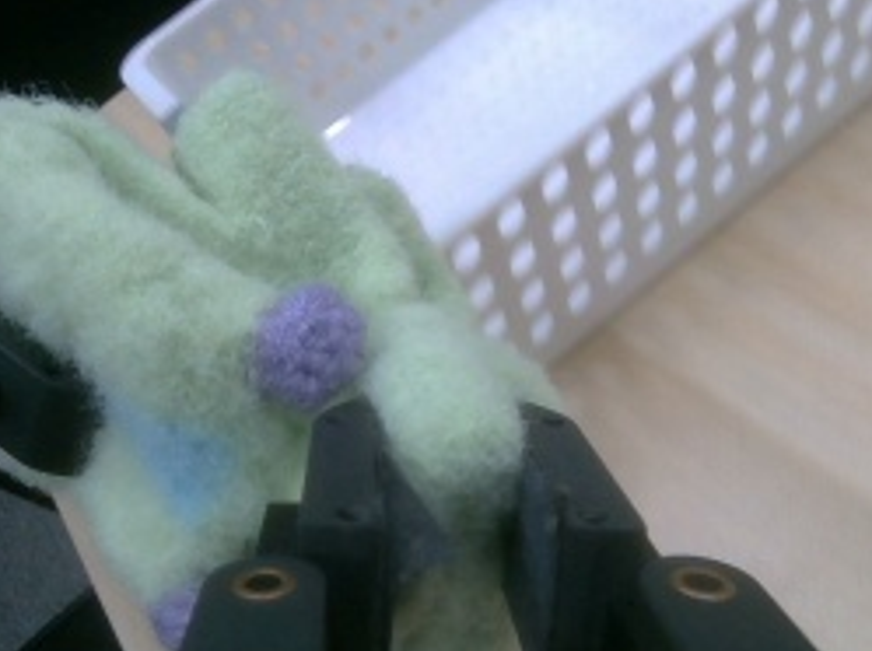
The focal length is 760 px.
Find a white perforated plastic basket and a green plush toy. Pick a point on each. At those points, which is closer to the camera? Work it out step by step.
White perforated plastic basket: pixel (432, 68), depth: about 36.9 cm
Green plush toy: pixel (236, 285), depth: about 9.8 cm
Compare the depths: 9.8 < 36.9
Closer: green plush toy
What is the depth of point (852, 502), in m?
0.19
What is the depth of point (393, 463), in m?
0.09
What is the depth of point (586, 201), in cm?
20.1
